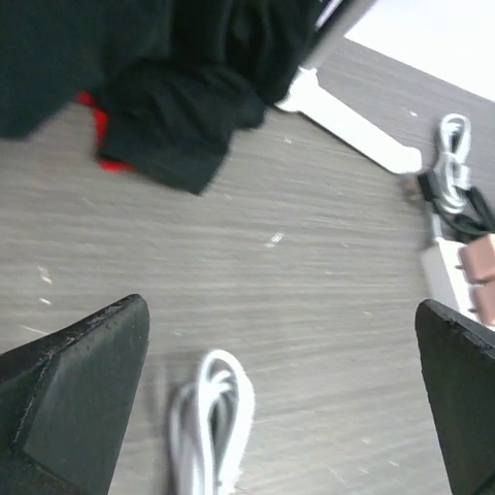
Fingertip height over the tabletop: 0.181 m
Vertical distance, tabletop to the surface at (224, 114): 0.040 m
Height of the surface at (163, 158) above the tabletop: 0.023 m
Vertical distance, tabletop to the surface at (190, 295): 0.000 m
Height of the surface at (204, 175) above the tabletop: 0.017 m
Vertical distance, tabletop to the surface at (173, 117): 0.027 m
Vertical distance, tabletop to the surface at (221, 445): 0.017 m
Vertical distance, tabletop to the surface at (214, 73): 0.046 m
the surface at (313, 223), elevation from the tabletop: 0.000 m
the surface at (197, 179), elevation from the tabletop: 0.016 m
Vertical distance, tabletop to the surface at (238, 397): 0.023 m
